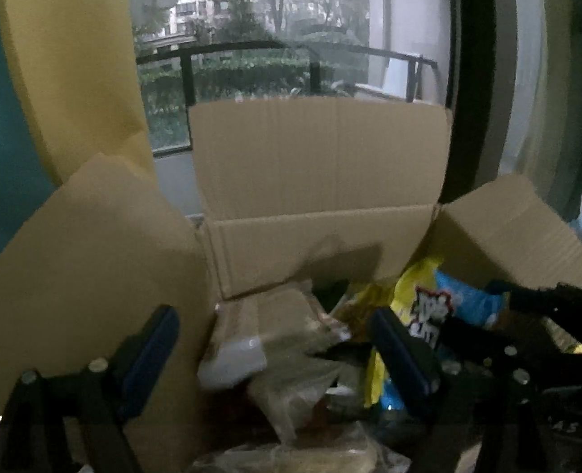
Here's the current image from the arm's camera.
the depth at the spot at (450, 212)? In millimetres, please. No need to be exact.
=> about 273 millimeters
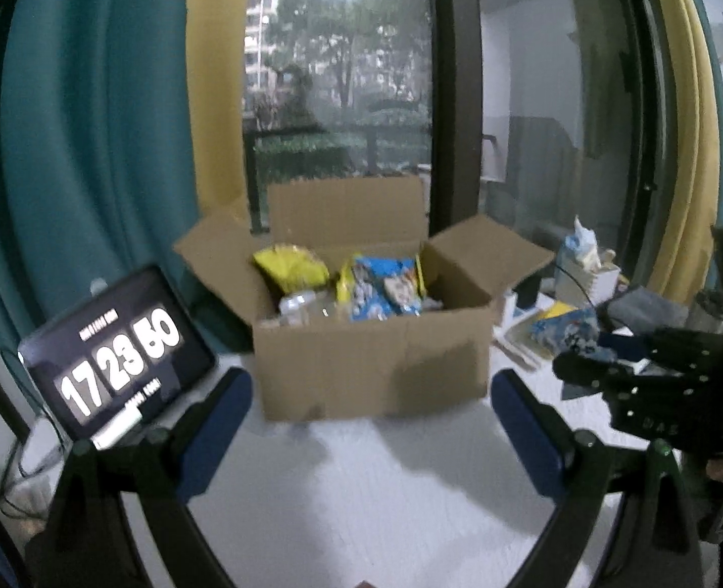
the depth at the spot at (411, 121)? In millimetres, please. No need to be exact.
=> about 481 millimeters
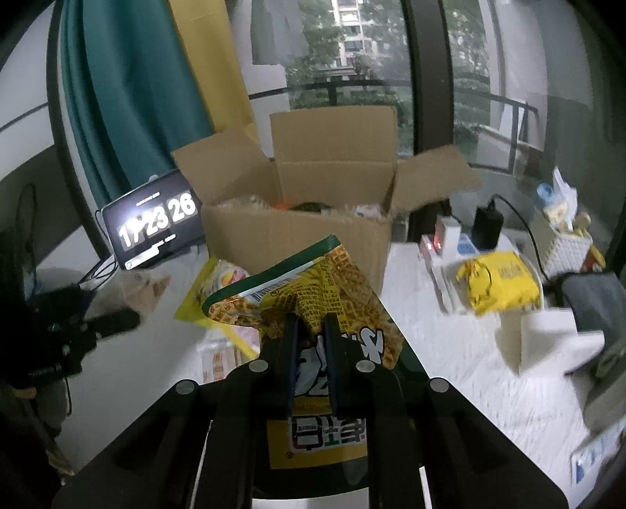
the depth at the spot at (132, 228)? In millimetres, please. No need to be exact.
=> about 414 millimeters
